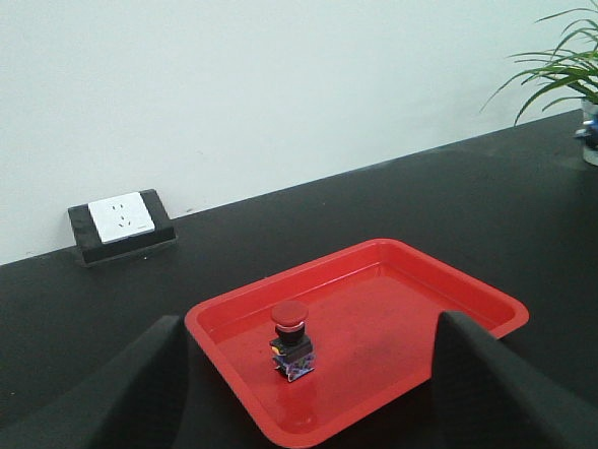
The fingertips would draw level with the red-capped switch @ (x=289, y=341) after a forward move of 0.327 meters.
The side-to-side move that centers the gripper on the red-capped switch @ (x=289, y=341) is 0.019 meters to the left.
Lining up the fingers on the tray @ (x=304, y=431) means moving them 0.005 meters to the left and 0.277 meters down.
Moving straight along its axis, the tool tip reaches the level of the tray @ (x=304, y=431) after 0.257 meters.
